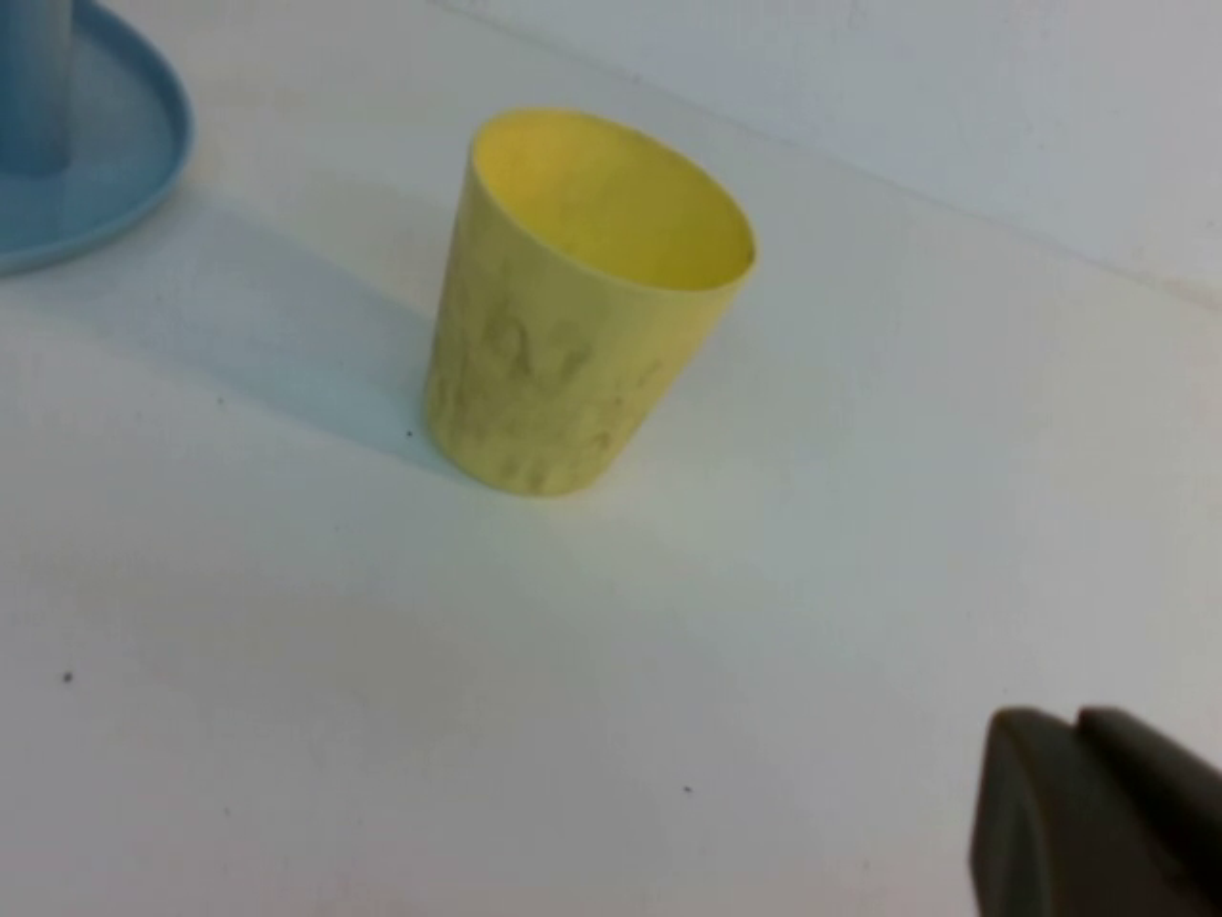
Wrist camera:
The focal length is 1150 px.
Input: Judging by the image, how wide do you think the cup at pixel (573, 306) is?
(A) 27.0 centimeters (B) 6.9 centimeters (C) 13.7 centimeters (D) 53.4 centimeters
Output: (B)
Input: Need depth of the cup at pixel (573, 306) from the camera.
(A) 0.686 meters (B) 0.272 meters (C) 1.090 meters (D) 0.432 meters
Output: (B)
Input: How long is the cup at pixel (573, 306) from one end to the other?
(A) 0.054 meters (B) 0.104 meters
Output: (B)
